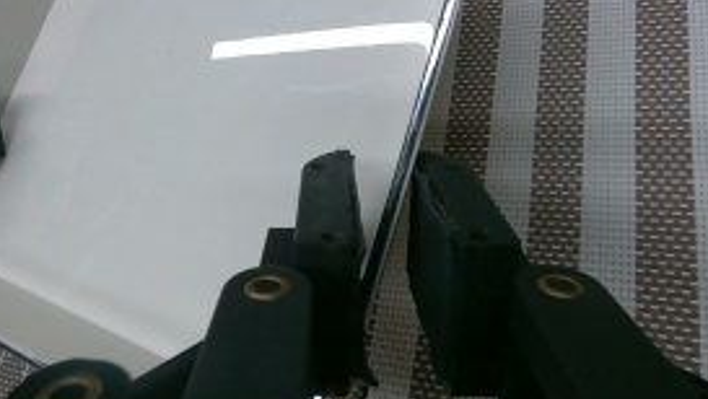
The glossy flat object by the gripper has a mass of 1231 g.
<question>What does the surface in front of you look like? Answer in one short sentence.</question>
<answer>It is a woven surface with brown and pale stripes.</answer>
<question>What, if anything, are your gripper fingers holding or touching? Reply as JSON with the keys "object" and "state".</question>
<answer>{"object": "glossy light-coloured flat object", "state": "its edge is between the open fingers, but a firm grip is not evident"}</answer>
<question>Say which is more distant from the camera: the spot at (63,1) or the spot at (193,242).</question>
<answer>The farther one is the spot at (63,1).</answer>
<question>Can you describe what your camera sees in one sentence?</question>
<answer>Two black gripper fingers are positioned on either side of the edge of a glossy, light-coloured flat object, with a brown and pale striped woven surface to the right.</answer>
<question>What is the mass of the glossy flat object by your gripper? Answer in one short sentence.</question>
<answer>Its mass is 1231 g.</answer>
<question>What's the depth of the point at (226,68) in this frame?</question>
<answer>That's 14.9 centimeters.</answer>
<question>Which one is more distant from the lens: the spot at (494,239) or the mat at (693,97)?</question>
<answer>The mat at (693,97), by depth.</answer>
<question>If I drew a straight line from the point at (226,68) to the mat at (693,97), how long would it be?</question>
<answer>They're about 11.7 centimeters apart.</answer>
